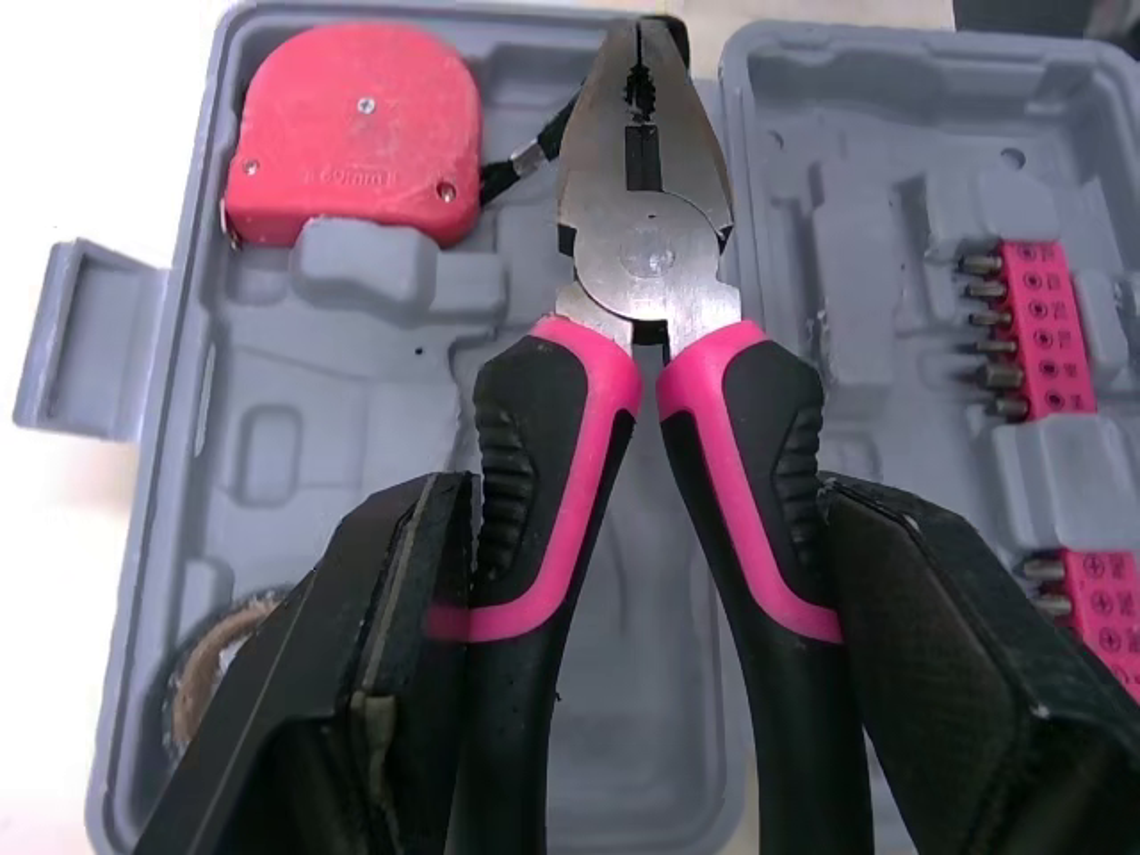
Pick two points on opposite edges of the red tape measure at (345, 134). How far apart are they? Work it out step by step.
Physical size ≈ 5.6 cm
Edges: (239, 134), (480, 134)
Size in pixels = 480 − 239 = 241 px
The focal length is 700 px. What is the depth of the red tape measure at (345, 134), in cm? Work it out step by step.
Depth = focal length × physical size / size in pixels = 700 × 5.6 / 241 = 16.3 cm
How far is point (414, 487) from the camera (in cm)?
9.2
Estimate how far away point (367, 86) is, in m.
0.165
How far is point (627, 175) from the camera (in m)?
0.109
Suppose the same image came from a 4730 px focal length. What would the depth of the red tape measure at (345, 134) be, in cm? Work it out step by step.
Depth = focal length × physical size / size in pixels = 4730 × 5.6 / 241 = 109.9 cm
